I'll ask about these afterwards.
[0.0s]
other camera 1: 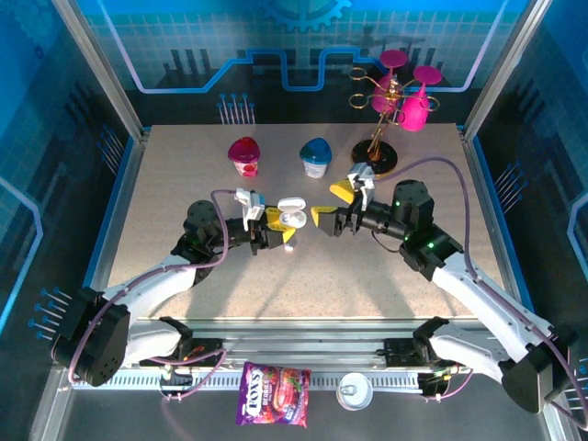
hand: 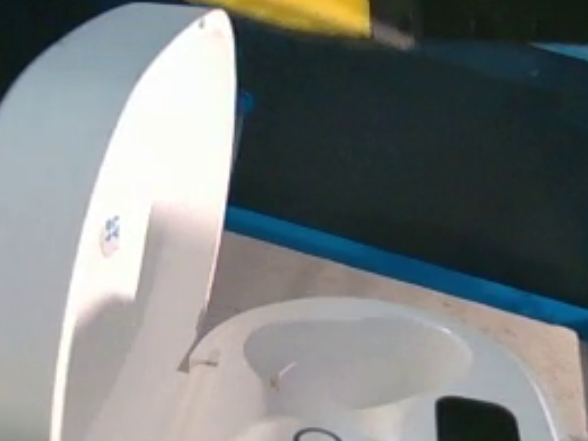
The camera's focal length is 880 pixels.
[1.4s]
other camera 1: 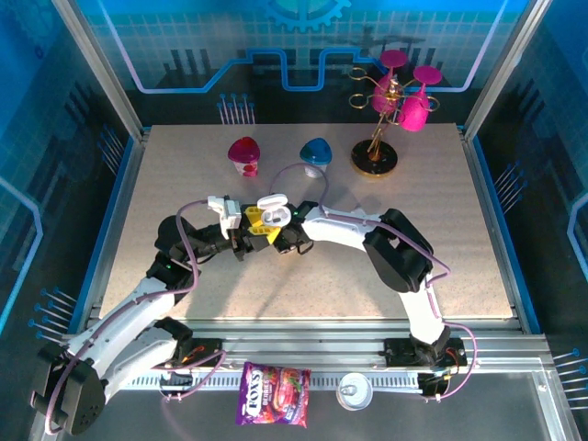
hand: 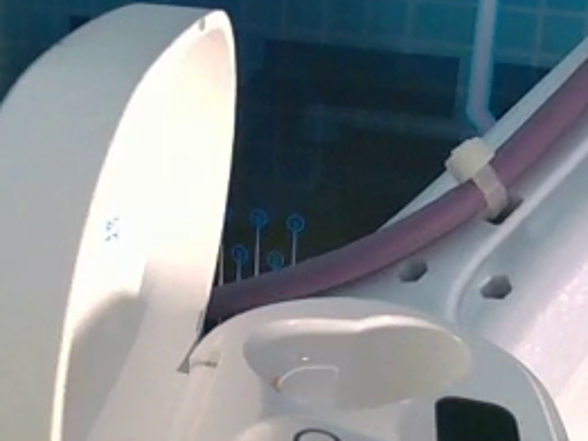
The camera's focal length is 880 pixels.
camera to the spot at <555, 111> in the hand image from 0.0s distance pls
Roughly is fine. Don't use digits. seventy centimetres
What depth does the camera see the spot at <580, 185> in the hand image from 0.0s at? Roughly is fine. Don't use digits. seventy-one centimetres
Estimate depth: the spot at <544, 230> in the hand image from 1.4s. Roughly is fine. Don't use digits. seventeen centimetres
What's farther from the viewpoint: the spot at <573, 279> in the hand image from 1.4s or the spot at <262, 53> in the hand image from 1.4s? the spot at <262, 53> in the hand image from 1.4s
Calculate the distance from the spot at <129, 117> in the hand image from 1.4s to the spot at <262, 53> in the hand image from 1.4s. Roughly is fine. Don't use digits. seventy-four centimetres
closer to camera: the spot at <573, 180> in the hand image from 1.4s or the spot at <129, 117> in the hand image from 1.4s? the spot at <129, 117> in the hand image from 1.4s
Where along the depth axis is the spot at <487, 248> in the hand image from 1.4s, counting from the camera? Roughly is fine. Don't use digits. seventeen centimetres
